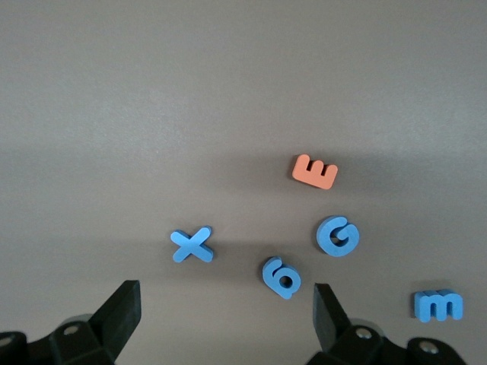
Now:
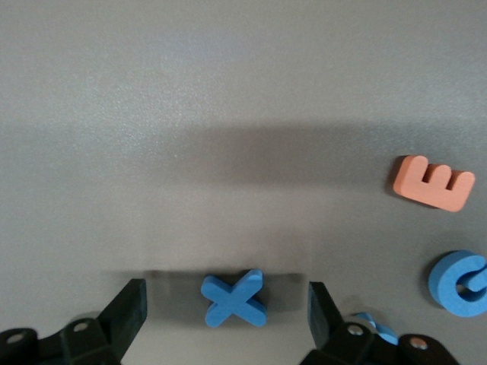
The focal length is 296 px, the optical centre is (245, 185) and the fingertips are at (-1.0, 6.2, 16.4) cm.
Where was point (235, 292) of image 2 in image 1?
[192, 239]
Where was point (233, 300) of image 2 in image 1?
[191, 244]
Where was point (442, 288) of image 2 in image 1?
[321, 238]
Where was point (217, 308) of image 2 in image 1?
[180, 249]
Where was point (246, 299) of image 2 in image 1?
[199, 243]
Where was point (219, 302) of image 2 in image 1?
[182, 245]
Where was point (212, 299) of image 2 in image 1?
[177, 243]
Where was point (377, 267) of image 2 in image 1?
[283, 226]
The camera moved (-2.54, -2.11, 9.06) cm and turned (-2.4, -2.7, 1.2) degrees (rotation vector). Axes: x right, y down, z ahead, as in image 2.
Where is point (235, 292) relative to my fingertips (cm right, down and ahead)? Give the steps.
Match in image 1: (192, 239)
Lens distortion: small
Without the rotation = (192, 239) rotated by (2.4, 2.7, -1.2) degrees = (208, 227)
Parallax in y = 227 - 292 = -65 px
Pixels from centre = 227 - 185 = 42 px
Depth = (focal length * move down - pixels from centre * move ahead) / parallax = (296 * (-2.11) - 42 * 9.06) / (-65) = (-624.56 - 380.52) / (-65) = -1005.08 / (-65) = 15.5 cm
Right of the camera = (x - centre x) * depth / focal length = (235 - 245) * 15.5 / 296 = -0.5 cm
Down from the camera = (y - centre y) * depth / focal length = (292 - 185) * 15.5 / 296 = 5.6 cm
From the fingertips = (right, down, depth) - fingertips = (-0.5, 5.6, 15.5) - (-1.0, 6.2, 16.4) = (0.5, -0.6, -0.9) cm
Would the fingertips close on that exact spot? yes
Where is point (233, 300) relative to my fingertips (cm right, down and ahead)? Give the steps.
Match in image 1: (191, 244)
Lens distortion: small
Without the rotation = (191, 244) rotated by (2.4, 2.7, -1.2) degrees = (207, 232)
Parallax in y = 232 - 300 = -68 px
Pixels from centre = 232 - 185 = 47 px
Depth = (focal length * move down - pixels from centre * move ahead) / parallax = (296 * (-2.11) - 47 * 9.06) / (-68) = (-624.56 - 425.82) / (-68) = -1050.38 / (-68) = 15.4 cm
Right of the camera = (x - centre x) * depth / focal length = (233 - 245) * 15.4 / 296 = -0.6 cm
Down from the camera = (y - centre y) * depth / focal length = (300 - 185) * 15.4 / 296 = 6.0 cm
From the fingertips = (right, down, depth) - fingertips = (-0.6, 6.0, 15.4) - (-1.0, 6.2, 16.4) = (0.4, -0.2, -1.0) cm
Would the fingertips close on that exact spot? yes
